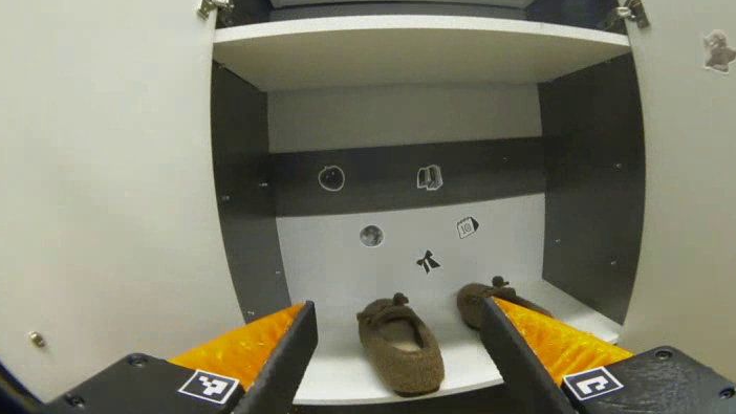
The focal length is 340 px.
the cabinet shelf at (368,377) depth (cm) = 38.8
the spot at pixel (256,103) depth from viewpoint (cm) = 45.2
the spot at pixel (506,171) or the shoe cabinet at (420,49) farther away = spot at pixel (506,171)
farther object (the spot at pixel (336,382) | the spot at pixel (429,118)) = spot at pixel (429,118)
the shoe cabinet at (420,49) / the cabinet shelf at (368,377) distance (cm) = 46.0
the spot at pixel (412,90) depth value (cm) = 52.2
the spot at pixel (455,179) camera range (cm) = 55.2
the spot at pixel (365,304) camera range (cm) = 58.6
